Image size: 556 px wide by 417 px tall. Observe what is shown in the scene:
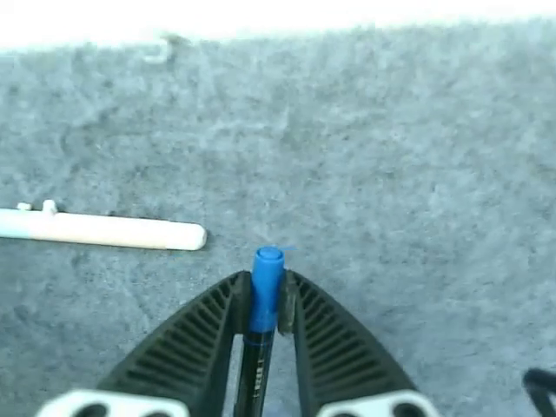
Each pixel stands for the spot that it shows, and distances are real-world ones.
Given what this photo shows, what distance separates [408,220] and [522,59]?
0.07 meters

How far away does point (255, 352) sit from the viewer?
0.13 metres

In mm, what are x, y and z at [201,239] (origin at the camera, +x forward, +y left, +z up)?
(166, 37, -13)

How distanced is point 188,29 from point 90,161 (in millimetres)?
68

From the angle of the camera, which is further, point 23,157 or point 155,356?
point 23,157

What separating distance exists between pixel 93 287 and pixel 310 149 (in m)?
0.12

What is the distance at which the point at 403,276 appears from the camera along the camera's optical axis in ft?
0.58

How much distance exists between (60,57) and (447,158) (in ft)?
0.51

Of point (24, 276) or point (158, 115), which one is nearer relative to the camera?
point (158, 115)

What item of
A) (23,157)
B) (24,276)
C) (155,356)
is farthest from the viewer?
(24,276)

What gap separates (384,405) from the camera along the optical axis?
0.242 feet

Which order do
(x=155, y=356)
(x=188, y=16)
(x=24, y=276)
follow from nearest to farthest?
(x=155, y=356) → (x=188, y=16) → (x=24, y=276)

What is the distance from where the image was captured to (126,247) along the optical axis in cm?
17.7

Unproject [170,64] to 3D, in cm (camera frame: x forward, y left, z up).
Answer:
(14.9, 4.4, 5.5)

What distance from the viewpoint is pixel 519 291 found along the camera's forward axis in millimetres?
176

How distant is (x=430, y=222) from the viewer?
0.545 feet

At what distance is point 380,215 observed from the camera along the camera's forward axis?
166 mm

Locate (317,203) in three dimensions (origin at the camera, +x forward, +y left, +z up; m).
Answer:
(0.165, -0.013, 0.002)

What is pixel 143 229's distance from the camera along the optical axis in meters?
0.16

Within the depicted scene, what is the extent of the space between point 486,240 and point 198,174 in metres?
0.12

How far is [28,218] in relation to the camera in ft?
0.54

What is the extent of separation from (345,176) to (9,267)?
0.16 m

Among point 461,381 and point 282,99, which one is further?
point 461,381
